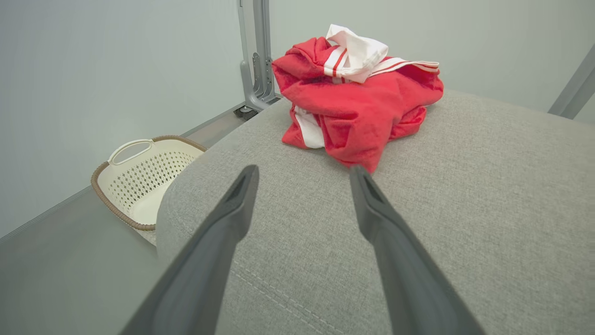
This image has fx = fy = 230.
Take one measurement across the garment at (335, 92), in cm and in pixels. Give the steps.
Actual size: about 19.0 cm
Endpoints: (273, 69), (419, 125)
Apparent size = sqrt((419 - 273)^2 + (125 - 69)^2) = 156 px
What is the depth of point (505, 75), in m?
0.60
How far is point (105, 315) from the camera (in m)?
0.42
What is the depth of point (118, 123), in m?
0.60
